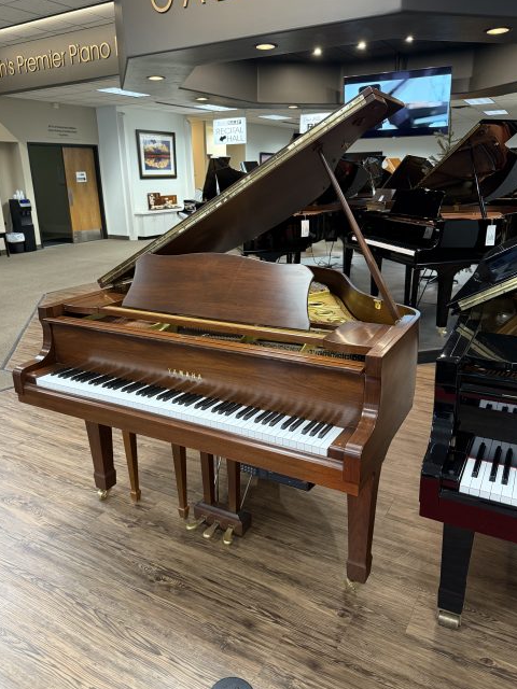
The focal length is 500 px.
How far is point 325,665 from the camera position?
5.35 feet

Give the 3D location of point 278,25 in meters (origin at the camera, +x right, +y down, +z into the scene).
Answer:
(0.14, -2.21, 3.41)

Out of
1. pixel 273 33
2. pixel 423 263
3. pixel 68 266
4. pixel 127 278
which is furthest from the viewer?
pixel 68 266

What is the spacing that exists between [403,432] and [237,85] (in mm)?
6689

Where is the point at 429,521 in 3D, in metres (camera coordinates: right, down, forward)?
(0.79, 0.82, 2.31)

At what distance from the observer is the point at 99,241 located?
12.2 m

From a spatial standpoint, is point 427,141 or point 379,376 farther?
point 427,141

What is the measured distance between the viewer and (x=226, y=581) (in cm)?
197

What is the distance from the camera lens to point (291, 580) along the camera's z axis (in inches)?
77.8

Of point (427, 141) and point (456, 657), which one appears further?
point (427, 141)

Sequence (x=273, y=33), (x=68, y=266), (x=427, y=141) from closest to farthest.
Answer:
(x=273, y=33), (x=68, y=266), (x=427, y=141)

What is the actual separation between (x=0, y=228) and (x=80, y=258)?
1.90 meters

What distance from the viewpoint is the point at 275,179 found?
2.01 meters

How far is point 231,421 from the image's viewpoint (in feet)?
5.45

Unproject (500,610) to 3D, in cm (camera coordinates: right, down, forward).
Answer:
(88, 97, 182)

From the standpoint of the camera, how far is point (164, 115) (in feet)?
40.5

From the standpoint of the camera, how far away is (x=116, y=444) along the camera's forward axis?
308cm

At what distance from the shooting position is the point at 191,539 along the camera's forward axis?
7.25 feet

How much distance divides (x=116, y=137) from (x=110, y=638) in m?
11.7

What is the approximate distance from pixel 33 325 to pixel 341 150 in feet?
14.5

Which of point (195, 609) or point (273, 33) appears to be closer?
point (195, 609)

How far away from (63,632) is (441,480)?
4.60ft

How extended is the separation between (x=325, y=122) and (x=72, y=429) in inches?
98.8
